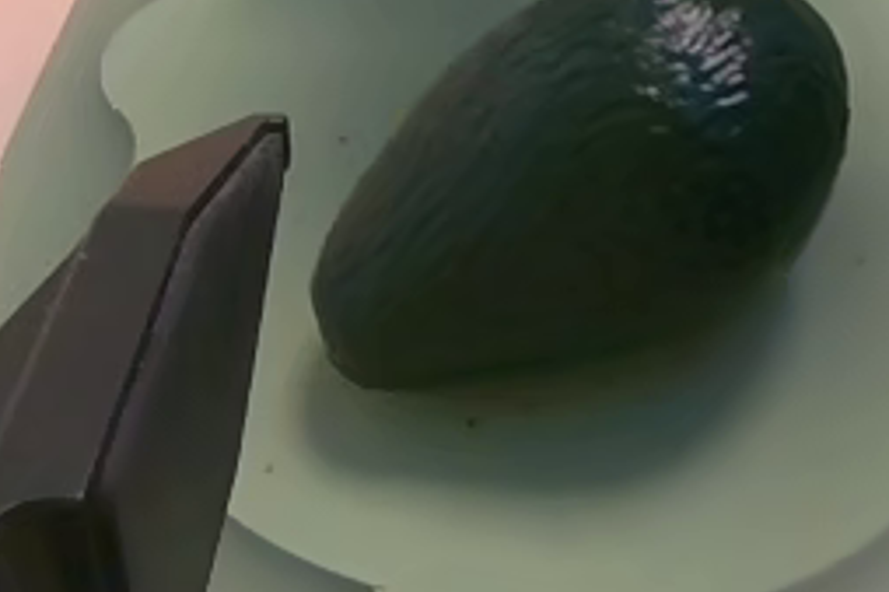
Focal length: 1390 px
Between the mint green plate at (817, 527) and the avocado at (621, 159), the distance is 6.6 cm.
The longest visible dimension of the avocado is 8.3 cm.
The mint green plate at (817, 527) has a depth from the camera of 20.8 cm.
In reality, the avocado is 5.2 cm wide.
